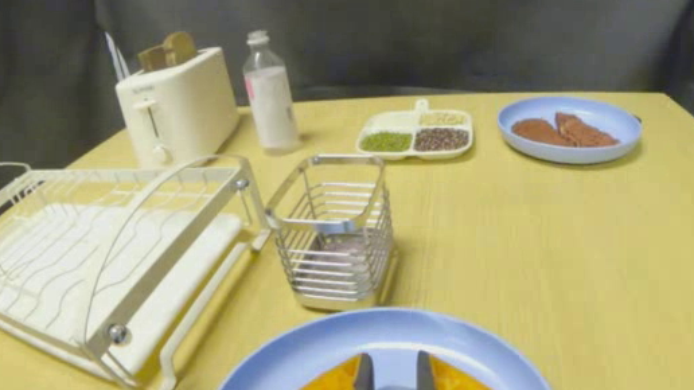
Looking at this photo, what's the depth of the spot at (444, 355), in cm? Roughly 28 cm from the viewpoint.
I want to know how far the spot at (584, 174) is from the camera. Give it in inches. I'd say 18 in.
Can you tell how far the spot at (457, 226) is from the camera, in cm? I'd say 42 cm.
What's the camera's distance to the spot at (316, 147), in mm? That's 639 mm.
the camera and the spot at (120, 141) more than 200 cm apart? no
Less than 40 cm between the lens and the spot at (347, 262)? yes
